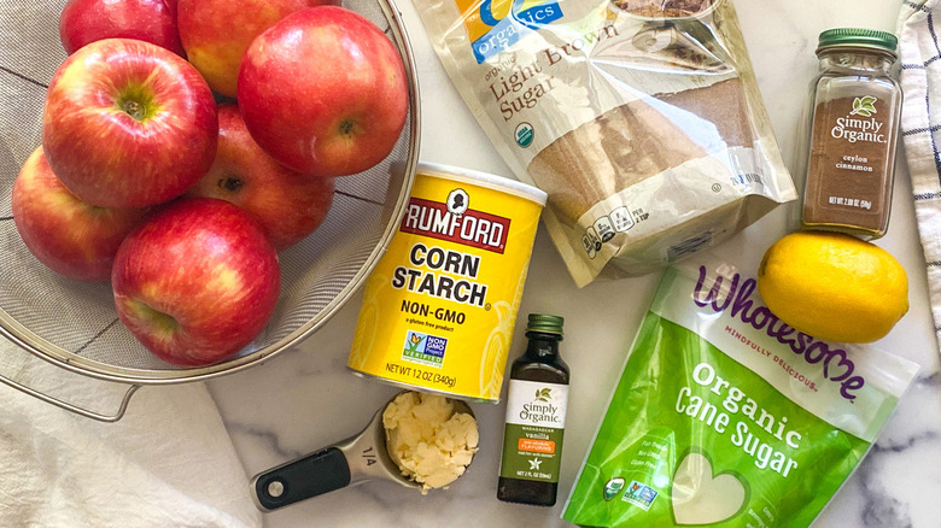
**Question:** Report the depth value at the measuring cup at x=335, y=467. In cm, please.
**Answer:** 64.4

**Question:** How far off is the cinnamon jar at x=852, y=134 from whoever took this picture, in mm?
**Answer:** 612

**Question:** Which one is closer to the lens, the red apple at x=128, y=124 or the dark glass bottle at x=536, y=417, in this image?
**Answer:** red apple

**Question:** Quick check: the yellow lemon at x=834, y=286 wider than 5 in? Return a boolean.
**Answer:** false

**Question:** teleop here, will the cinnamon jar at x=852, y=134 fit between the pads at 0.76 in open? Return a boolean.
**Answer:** false

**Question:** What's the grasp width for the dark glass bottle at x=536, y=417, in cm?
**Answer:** 3.1

